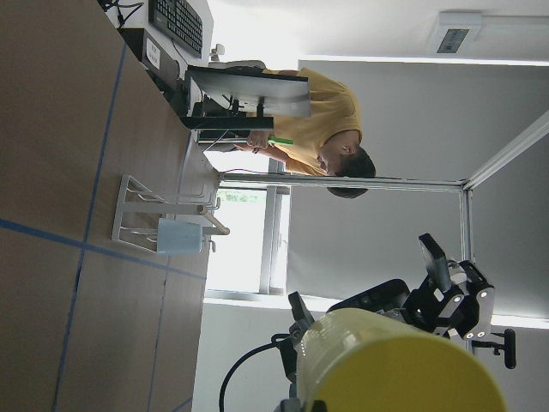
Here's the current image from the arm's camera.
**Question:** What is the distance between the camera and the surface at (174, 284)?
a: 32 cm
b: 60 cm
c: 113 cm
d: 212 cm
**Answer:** c: 113 cm

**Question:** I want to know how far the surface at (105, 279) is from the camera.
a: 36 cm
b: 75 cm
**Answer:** b: 75 cm

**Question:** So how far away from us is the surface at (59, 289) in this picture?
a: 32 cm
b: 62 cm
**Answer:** b: 62 cm

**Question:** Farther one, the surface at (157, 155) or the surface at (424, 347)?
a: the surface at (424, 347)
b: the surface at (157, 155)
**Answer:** b: the surface at (157, 155)

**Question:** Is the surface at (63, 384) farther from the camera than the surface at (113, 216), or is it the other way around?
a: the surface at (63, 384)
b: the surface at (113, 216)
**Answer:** b: the surface at (113, 216)

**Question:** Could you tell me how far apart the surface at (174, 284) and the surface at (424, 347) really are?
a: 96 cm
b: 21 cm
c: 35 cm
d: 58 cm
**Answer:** a: 96 cm

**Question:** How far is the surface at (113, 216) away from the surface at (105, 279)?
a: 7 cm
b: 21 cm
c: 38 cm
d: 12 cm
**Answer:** d: 12 cm

